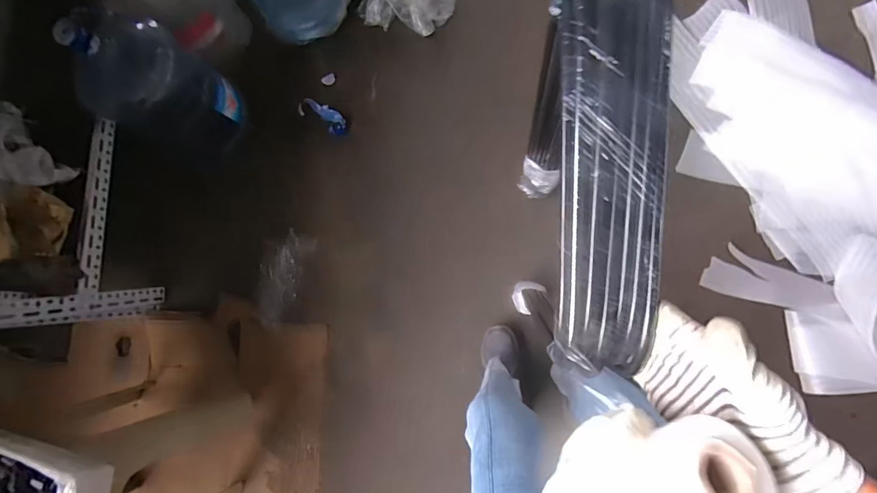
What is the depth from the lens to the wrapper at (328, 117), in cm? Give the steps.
Edges: (309, 98), (340, 135)
Physical size parallel to the image plane ≈ 14.0 cm
Size in pixels = sqrt((340 - 309)^2 + (135 - 98)^2) = 48 px
Focal length ≈ 430 px
Distance = focal length * physical size / size in pixels = 430 * 14.0 / 48 = 125.4 cm
